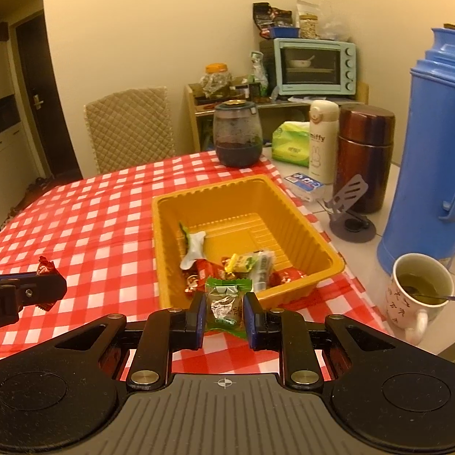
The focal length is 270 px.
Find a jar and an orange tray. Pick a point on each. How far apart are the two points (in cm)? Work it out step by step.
Jar: pixel (238, 139), depth ≈ 63.1 cm
Orange tray: pixel (244, 215), depth ≈ 50.5 cm
Offset across the image ≈ 19.2 cm
Depth offset = 63.1 - 50.5 = 12.6 cm
Distance = sqrt(offset across the image^2 + depth offset^2) = sqrt(19.2^2 + 12.6^2) = 23.0 cm
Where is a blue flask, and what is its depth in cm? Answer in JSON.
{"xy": [444, 177], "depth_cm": 22.8}
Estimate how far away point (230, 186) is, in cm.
48.3
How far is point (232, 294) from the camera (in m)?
0.14
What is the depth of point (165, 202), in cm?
46.5
